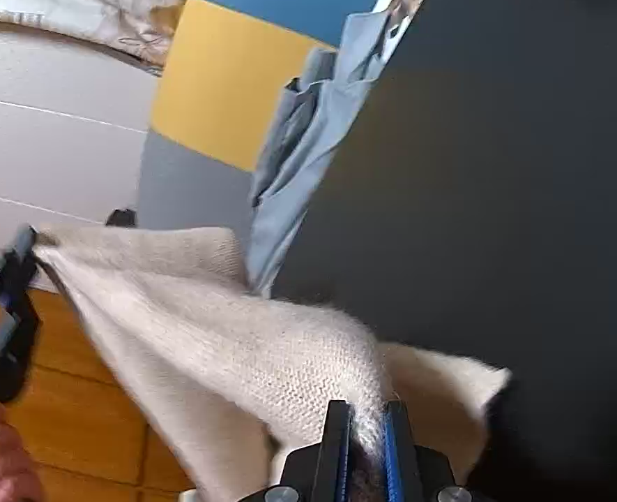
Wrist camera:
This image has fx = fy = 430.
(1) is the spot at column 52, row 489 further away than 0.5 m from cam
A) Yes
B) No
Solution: A)
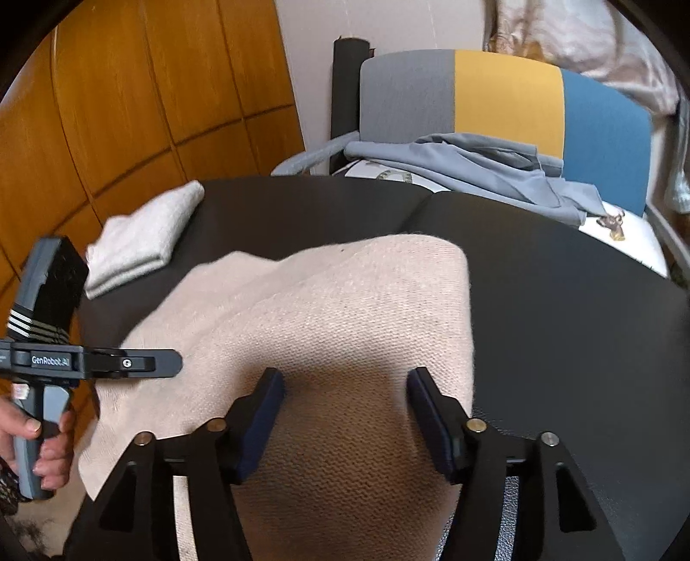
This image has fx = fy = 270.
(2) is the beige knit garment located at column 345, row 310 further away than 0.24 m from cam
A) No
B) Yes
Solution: A)
